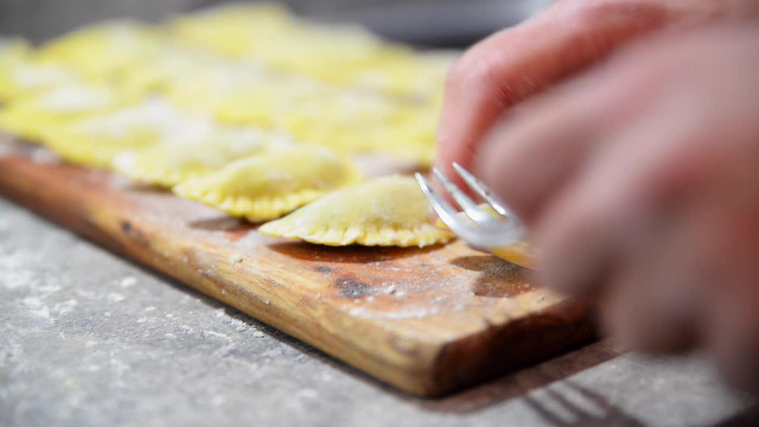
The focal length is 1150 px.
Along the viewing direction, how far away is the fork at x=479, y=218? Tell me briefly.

42.3 cm or so.

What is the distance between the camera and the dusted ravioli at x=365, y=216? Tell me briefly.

50.9 cm from the camera.

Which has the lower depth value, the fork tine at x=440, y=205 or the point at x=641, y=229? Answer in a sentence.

The point at x=641, y=229 is closer.

